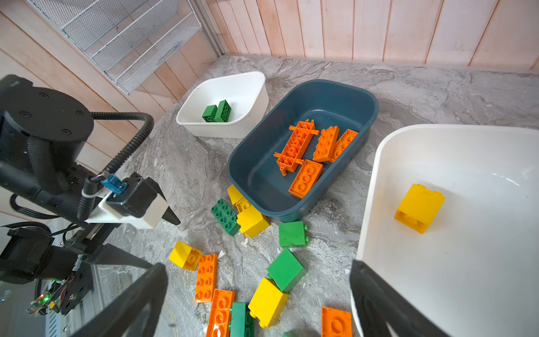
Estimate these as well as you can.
How long is it, the yellow brick at (186, 255)? In cm, please.
Answer: 4.8 cm
Nearer to camera: the white container at (242, 88), or the yellow lego at (420, 206)?
Answer: The yellow lego
